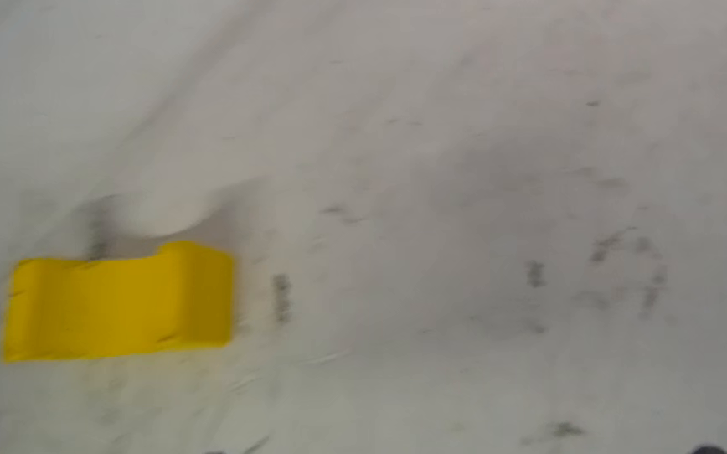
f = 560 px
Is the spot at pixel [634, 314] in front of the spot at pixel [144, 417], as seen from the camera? Yes
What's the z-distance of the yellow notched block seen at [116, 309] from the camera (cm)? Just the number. 19.9
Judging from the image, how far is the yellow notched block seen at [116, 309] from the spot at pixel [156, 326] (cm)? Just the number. 2.9
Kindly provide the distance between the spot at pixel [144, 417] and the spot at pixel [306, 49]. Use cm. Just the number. 13.0
